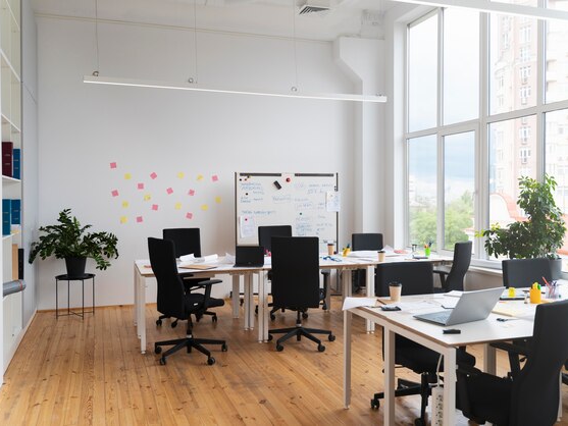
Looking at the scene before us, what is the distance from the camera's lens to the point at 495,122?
20.2ft

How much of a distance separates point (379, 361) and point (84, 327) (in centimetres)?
337

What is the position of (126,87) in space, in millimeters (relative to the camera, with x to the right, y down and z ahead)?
(-2153, -1727, 7099)

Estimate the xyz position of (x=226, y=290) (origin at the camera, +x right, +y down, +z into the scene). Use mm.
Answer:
(-834, 1140, 7573)

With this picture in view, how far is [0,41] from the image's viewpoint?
4253 millimetres

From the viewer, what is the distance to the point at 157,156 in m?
7.22

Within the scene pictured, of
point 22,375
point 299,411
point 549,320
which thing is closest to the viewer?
point 549,320

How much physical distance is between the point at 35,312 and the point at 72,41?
355 centimetres

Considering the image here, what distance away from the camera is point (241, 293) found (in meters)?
7.32

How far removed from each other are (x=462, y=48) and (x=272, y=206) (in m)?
3.31

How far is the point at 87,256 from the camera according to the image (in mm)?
6390

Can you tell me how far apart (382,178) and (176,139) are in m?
3.18

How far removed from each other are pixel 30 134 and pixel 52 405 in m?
3.41

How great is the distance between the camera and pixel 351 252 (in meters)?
6.43

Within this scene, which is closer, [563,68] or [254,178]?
[563,68]

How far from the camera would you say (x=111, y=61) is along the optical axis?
22.9 feet

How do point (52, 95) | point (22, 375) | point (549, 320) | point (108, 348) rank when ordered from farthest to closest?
point (52, 95)
point (108, 348)
point (22, 375)
point (549, 320)

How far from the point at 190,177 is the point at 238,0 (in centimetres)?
247

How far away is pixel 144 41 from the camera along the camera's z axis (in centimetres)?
713

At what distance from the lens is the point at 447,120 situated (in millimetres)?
6988

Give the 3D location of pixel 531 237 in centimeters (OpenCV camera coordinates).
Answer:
(235, 24, 494)

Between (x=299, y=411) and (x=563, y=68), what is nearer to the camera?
(x=299, y=411)

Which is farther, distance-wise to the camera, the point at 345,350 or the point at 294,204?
the point at 294,204
